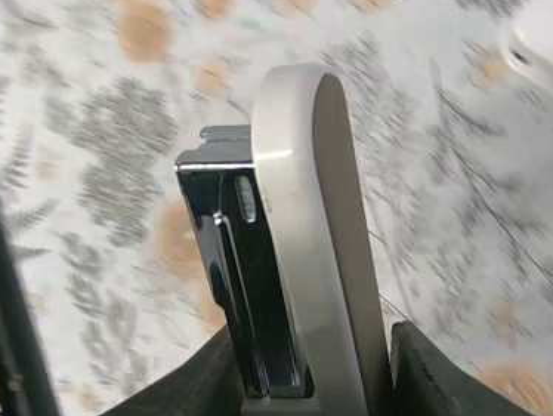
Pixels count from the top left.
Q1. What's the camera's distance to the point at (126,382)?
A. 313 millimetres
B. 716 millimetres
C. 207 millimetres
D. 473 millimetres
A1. A.

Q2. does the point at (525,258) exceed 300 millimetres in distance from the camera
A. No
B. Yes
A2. A.

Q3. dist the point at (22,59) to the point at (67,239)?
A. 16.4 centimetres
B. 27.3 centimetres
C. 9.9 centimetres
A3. C.

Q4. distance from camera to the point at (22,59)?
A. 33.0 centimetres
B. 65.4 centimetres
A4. A.

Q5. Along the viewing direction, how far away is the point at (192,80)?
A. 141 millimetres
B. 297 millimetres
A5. B.

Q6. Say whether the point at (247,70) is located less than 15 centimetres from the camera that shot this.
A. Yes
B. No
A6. B.

